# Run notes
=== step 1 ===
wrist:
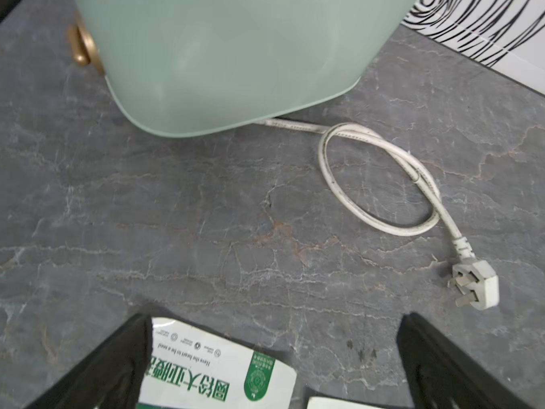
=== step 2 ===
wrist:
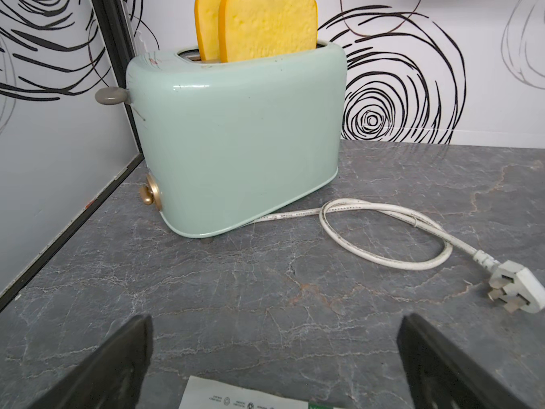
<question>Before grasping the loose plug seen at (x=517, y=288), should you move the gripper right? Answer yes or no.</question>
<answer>yes</answer>
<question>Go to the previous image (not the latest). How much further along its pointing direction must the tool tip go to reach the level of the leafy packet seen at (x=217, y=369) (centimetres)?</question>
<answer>About 4.0 centimeters, forward only.</answer>
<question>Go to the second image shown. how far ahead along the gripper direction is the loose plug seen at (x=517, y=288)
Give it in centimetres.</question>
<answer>Around 9.3 centimeters forward.</answer>
